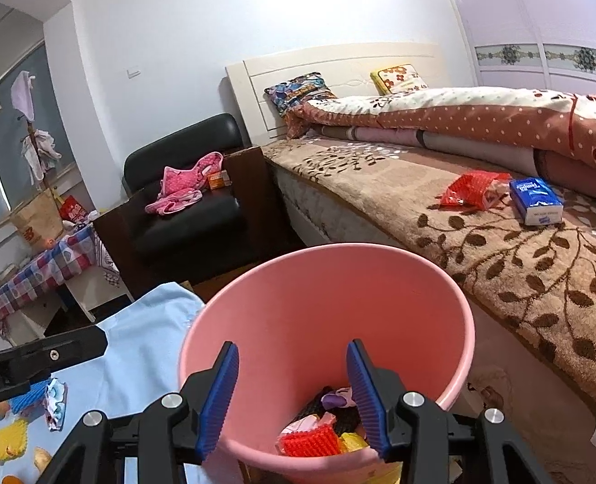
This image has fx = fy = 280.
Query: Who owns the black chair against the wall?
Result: Can't tell from the photo.
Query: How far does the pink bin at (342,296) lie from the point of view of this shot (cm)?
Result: 29.5
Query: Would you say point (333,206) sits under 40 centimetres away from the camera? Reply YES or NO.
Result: NO
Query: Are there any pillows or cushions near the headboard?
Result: Yes, there are two patterned ones by the headboard.
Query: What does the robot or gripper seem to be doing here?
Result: It seems to be putting small items into a tub or picking them out of it.
